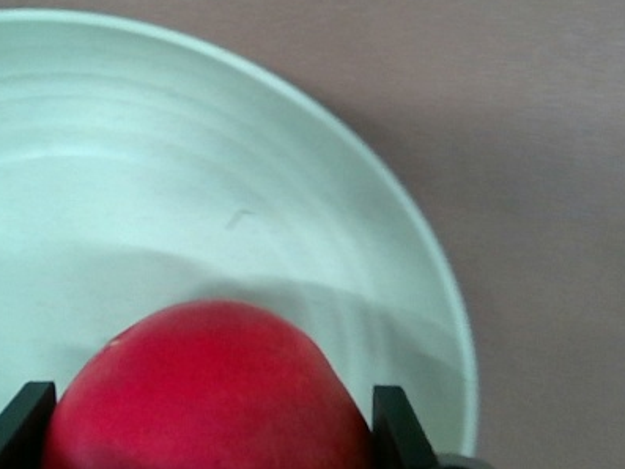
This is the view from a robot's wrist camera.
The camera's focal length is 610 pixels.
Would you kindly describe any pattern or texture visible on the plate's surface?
The plate has faint concentric ridges running around its surface.
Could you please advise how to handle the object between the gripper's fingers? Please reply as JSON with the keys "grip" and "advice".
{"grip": "gentle but secure", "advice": "Avoid squeezing too hard, and lower it slowly before letting go."}
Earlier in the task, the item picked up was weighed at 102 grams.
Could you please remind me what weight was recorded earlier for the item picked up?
The weight recorded earlier was 102 grams.
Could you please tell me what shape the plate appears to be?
Round, with a curved rim
Which lies at the greater depth: the fruit at 208,433 or the plate at 66,181?
the plate
